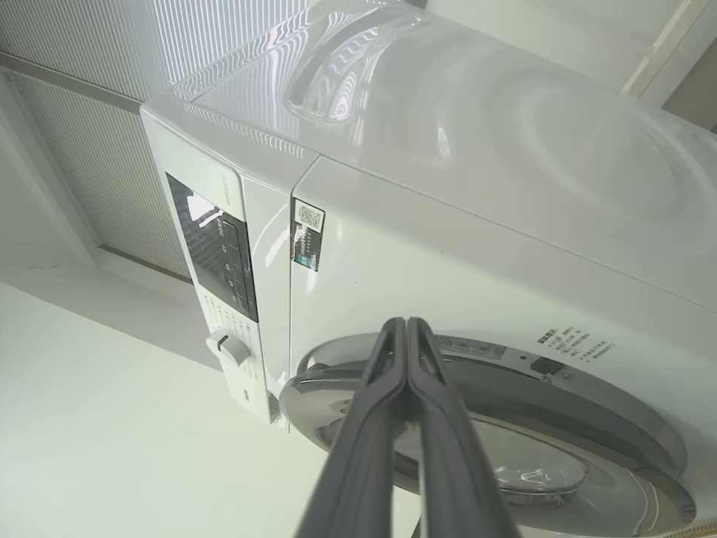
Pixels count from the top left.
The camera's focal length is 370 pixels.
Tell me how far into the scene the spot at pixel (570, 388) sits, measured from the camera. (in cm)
~24.7 centimeters
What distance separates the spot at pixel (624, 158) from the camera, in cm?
~33.6 centimeters
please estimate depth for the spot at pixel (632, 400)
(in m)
~0.245 meters
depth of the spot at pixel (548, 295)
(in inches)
~8.6 inches
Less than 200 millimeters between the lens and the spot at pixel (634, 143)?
No
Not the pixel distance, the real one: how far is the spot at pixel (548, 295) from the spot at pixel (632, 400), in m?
~0.119 meters
